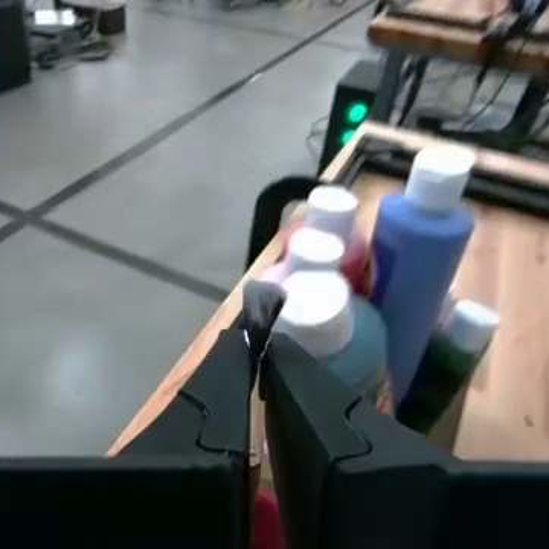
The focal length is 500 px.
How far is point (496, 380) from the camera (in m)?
0.406
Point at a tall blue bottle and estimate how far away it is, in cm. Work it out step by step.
Pixel: (424, 221)
Opposite edges: (372, 252), (450, 283)
Size in the image = √((450 - 372)² + (283 - 252)²) = 84 px
Physical size ≈ 4.5 cm
Distance from the camera = focal length × physical size / size in the image = 500 × 4.5 / 84 = 26.8 cm
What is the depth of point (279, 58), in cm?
414.1
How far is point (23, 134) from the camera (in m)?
2.734
